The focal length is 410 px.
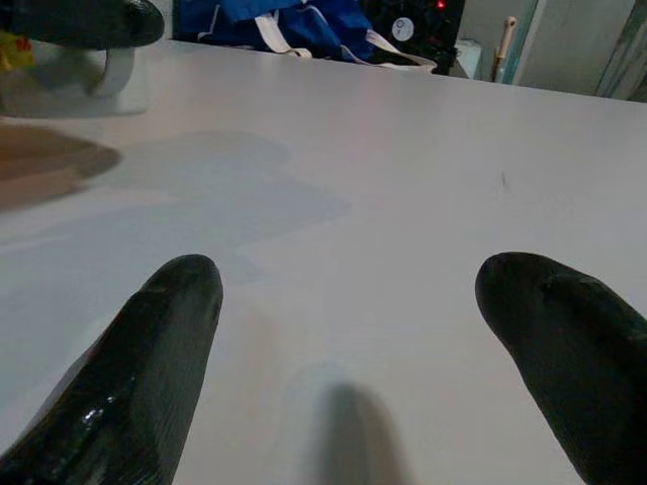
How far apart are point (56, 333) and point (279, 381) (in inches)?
2.92

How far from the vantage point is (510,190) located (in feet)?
0.87

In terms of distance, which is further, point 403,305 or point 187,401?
point 403,305

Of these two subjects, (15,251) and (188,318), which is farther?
(15,251)

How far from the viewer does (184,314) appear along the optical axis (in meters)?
0.08

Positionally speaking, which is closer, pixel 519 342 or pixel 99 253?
pixel 519 342

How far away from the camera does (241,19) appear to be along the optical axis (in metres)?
0.74

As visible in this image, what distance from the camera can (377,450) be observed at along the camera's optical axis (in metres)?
0.11

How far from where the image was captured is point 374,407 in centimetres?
12.4

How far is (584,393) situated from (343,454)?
0.07 m

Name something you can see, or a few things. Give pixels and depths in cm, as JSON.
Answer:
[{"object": "mug", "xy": [101, 76], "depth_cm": 20.1}]

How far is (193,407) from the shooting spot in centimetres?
8.0

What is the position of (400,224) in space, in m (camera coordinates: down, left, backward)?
(-0.006, -0.040, -0.216)

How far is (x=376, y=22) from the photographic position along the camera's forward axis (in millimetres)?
886

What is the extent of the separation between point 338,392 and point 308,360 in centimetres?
1.5

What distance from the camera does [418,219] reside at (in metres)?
0.22

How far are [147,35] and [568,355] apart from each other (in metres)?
0.18

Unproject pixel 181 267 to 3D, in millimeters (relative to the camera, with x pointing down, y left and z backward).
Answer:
(6, 30, -86)
